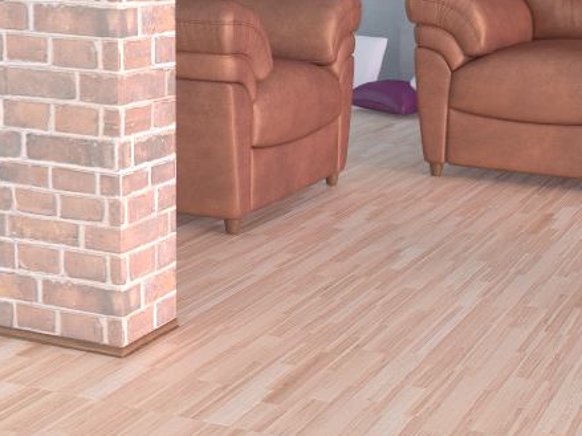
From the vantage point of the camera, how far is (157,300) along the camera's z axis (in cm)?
237

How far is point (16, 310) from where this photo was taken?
2.36m

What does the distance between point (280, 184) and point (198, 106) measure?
0.41 meters

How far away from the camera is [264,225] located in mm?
3278

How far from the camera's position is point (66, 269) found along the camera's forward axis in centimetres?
229

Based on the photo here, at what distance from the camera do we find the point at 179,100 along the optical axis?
10.1ft

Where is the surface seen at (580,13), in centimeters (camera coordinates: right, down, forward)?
(105, -75, 422)

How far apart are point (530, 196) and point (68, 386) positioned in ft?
6.55

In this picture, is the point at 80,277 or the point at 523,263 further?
the point at 523,263

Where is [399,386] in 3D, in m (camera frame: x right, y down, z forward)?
(0.20, 0.31, 2.15)

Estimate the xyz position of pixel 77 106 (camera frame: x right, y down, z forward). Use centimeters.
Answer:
(-39, -20, 220)

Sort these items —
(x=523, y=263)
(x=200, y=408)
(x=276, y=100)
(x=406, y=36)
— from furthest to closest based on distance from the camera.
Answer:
1. (x=406, y=36)
2. (x=276, y=100)
3. (x=523, y=263)
4. (x=200, y=408)

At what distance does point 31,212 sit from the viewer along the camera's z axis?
7.52 ft

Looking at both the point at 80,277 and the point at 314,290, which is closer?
the point at 80,277

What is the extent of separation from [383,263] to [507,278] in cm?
32

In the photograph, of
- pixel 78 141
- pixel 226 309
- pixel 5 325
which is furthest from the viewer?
pixel 226 309

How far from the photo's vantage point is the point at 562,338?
241 cm

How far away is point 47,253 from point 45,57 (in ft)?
1.23

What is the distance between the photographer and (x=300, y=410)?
6.68 feet

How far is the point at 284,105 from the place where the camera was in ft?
10.7

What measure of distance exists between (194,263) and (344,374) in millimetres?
803

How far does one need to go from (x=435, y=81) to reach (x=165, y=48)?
5.79ft
